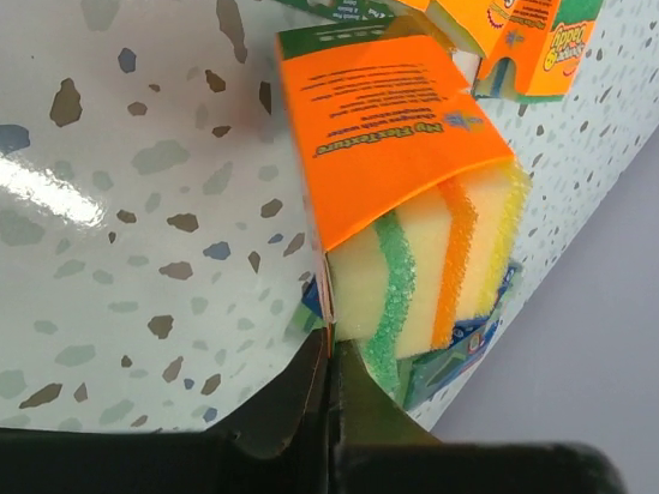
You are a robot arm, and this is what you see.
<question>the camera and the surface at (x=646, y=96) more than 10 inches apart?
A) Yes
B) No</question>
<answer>A)</answer>
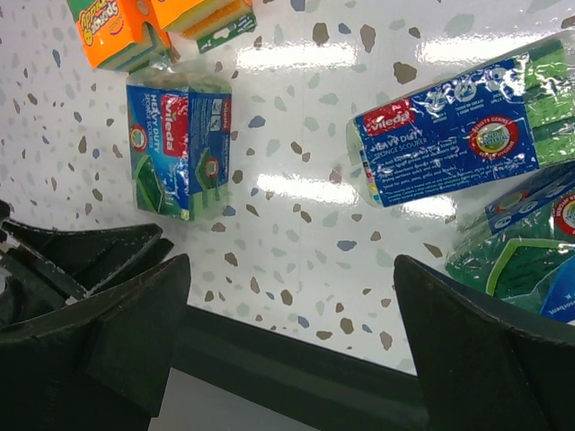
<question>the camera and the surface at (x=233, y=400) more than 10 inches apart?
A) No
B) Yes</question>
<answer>B)</answer>
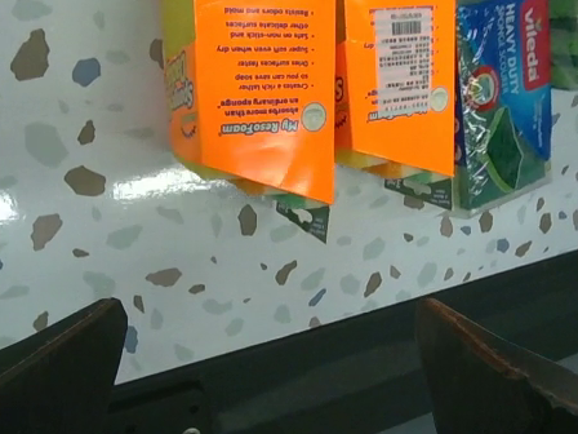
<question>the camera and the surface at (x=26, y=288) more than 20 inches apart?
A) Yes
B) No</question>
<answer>B)</answer>
